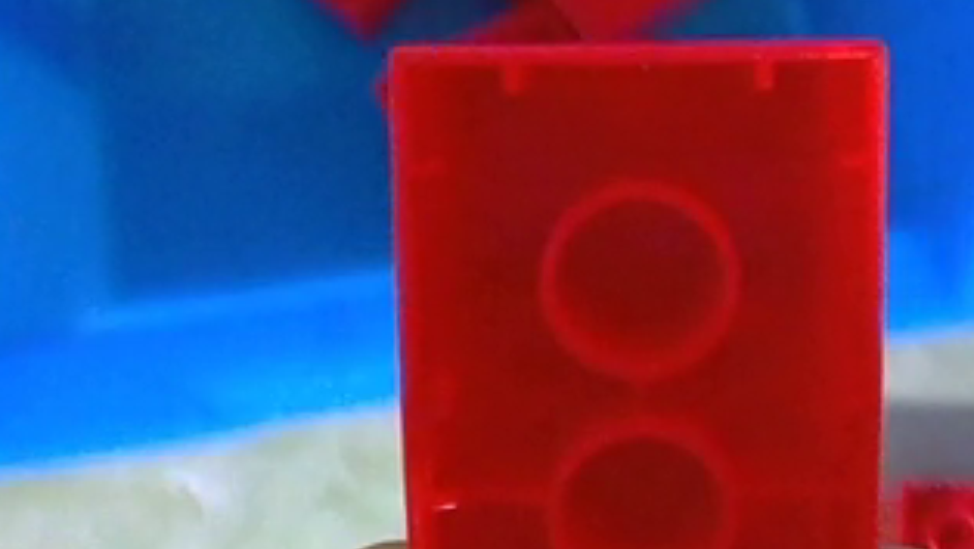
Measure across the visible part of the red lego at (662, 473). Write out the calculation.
Actual size ~ 3.0 cm
Edges: (407, 473), (876, 473)
Apparent size = 876 - 407 = 469 px
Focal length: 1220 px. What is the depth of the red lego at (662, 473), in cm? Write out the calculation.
Depth = focal length * actual size / apparent size = 1220 * 3.0 / 469 = 7.8 cm
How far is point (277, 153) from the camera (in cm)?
21.3
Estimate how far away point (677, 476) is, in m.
0.077
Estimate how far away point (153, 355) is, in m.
0.157
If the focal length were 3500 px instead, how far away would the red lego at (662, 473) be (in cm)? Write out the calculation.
Depth = focal length * actual size / apparent size = 3500 * 3.0 / 469 = 22.4 cm
